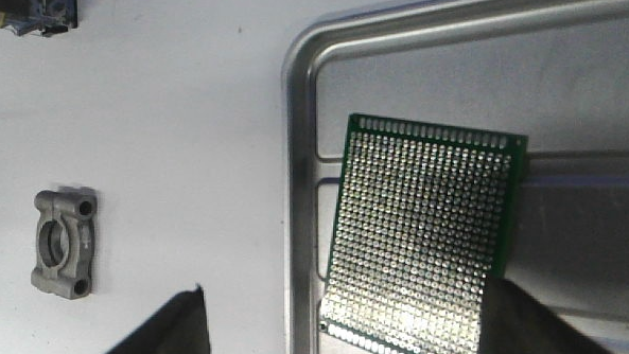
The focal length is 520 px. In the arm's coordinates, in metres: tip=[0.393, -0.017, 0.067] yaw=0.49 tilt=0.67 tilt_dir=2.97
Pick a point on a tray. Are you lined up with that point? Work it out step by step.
Tray: pixel (561, 60)
Going straight down, the gripper lands at: (443, 285)
Error right in the picture: about 0.037 m
Error up in the picture: about 0.065 m
Picture right, in the arm's axes = (cos(yaw), sin(yaw)) = (cos(0.49), sin(0.49)) = (0.882, 0.471)
Picture up, in the arm's axes = (-sin(yaw), cos(yaw)) = (-0.471, 0.882)
Move = error right * picture right + error up * picture up = 0.037 * (0.882, 0.471) + 0.065 * (-0.471, 0.882) = (0.002, 0.075) m
New position = tip + move = (0.393, -0.017) + (0.002, 0.075) = (0.395, 0.058) m
Length of the move = sqrt(0.002^2 + 0.075^2) = 0.075 m
Lined up (within 0.02 m)? 0.075 >= 0.02, so no
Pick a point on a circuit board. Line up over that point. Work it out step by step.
Circuit board: pixel (426, 191)
Going straight down, the gripper lands at: (443, 285)
Error right in the picture: about -0.004 m
Error up in the picture: about 0.029 m
Picture right, in the arm's axes = (cos(yaw), sin(yaw)) = (cos(0.49), sin(0.49)) = (0.882, 0.471)
Picture up, in the arm's axes = (-sin(yaw), cos(yaw)) = (-0.471, 0.882)
Move = error right * picture right + error up * picture up = -0.004 * (0.882, 0.471) + 0.029 * (-0.471, 0.882) = (-0.017, 0.024) m
New position = tip + move = (0.393, -0.017) + (-0.017, 0.024) = (0.376, 0.007) m
Length of the move = sqrt((-0.017)^2 + 0.024^2) = 0.029 m
Lined up before the move (within 0.02 m)? 0.029 >= 0.02, so no
